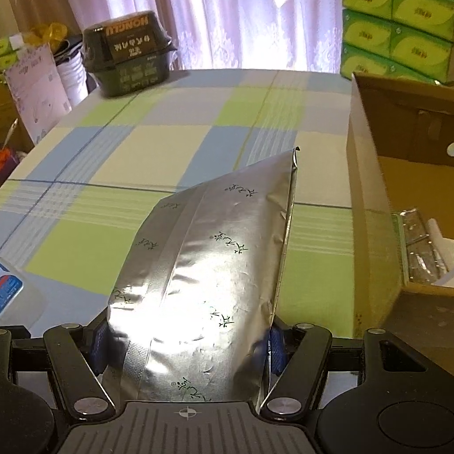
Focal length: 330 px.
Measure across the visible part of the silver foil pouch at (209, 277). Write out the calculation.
Real size ≈ 6.1 cm
Endpoints: (123, 266), (278, 287)
Apparent size = sqrt((278 - 123)^2 + (287 - 266)^2) = 156 px
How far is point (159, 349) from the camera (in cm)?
10.5
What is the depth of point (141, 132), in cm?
57.6
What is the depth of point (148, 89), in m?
0.712
